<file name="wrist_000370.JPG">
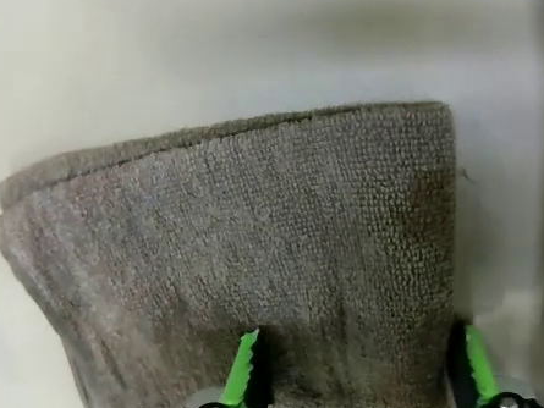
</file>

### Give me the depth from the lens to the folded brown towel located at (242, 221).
~13.0 cm

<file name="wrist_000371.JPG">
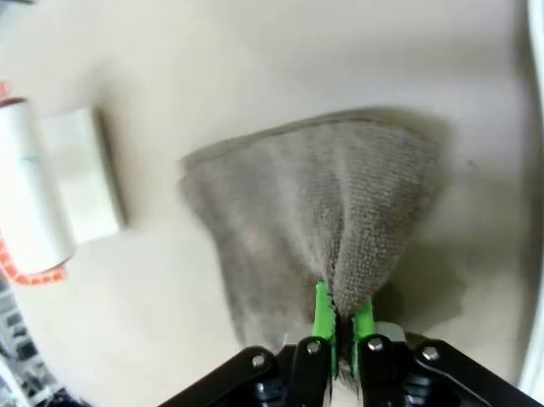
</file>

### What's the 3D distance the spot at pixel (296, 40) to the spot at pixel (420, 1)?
~6.5 cm

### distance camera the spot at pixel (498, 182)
~14.3 cm

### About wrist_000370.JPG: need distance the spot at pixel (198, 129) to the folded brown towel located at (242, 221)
~3.3 cm

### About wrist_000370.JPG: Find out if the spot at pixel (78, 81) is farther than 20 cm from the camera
no

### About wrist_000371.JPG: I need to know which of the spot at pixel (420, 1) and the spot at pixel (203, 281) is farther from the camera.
the spot at pixel (203, 281)

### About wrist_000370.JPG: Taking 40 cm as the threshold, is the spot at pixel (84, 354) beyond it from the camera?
no

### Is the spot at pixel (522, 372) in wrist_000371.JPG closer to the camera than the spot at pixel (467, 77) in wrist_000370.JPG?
no

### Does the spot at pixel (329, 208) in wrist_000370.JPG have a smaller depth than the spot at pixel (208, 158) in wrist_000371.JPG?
yes

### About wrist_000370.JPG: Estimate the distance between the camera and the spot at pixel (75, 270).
~14.5 cm

